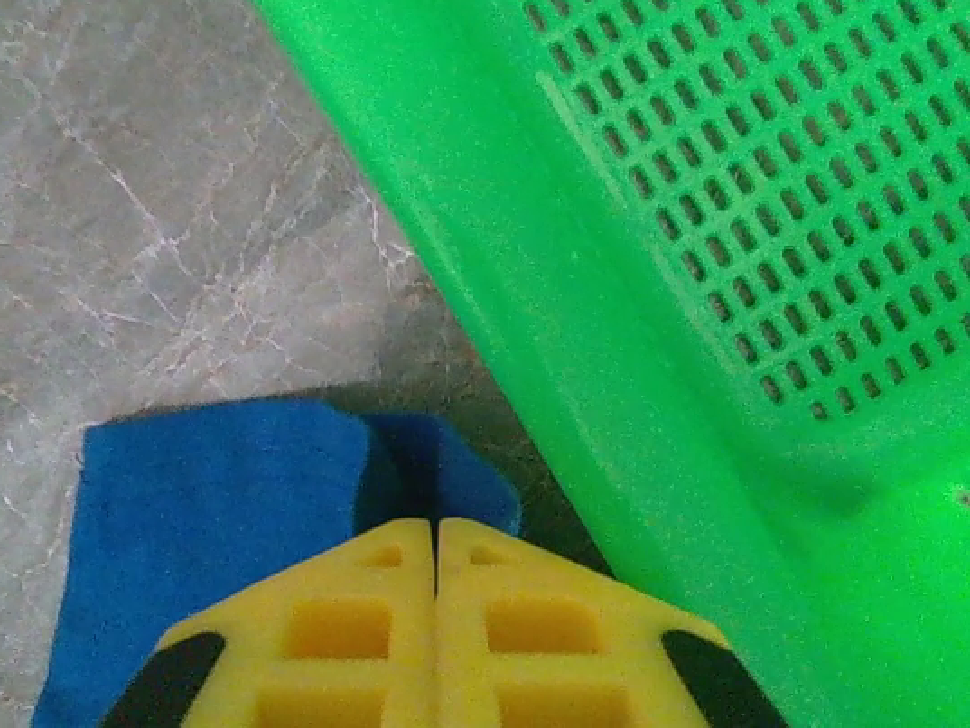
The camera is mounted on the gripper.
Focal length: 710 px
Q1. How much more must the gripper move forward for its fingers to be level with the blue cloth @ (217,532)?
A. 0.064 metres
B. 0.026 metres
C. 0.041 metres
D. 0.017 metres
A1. A. 0.064 metres

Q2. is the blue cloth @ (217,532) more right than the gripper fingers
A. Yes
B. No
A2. B. No

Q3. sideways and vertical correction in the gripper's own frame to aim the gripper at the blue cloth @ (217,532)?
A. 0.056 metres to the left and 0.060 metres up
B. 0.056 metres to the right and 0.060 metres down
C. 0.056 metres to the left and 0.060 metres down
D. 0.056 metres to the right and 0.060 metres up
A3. C. 0.056 metres to the left and 0.060 metres down

